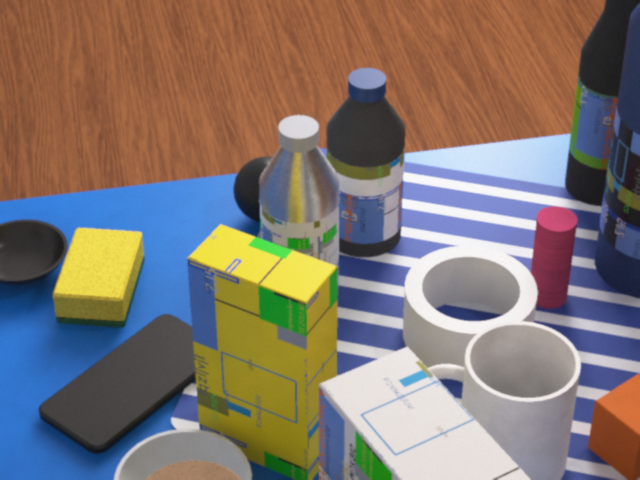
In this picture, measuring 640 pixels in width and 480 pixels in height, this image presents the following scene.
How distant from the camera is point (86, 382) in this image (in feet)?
3.861

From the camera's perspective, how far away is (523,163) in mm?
1406

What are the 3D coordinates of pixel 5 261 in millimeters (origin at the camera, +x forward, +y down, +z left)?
(1295, 18, 262)

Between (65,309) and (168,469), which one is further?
(65,309)

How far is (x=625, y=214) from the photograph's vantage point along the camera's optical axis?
4.009 ft

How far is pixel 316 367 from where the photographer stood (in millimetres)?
1048

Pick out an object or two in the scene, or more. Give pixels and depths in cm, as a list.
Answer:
- bottle (368, 166): 124.1 cm

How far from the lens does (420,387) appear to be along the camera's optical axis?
90.2 centimetres

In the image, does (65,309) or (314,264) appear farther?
(65,309)

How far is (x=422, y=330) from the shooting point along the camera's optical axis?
1.182 meters

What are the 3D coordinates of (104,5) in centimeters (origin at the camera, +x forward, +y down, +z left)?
(327.8, -49.4, 45.4)

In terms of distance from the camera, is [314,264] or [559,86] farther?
[559,86]

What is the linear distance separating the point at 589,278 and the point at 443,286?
0.424 ft

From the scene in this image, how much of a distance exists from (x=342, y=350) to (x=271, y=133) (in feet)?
5.688

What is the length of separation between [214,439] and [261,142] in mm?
1819

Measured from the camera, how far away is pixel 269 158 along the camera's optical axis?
4.318 feet

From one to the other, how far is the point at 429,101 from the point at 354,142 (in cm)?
179.0

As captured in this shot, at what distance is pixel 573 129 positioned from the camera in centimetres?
133.3
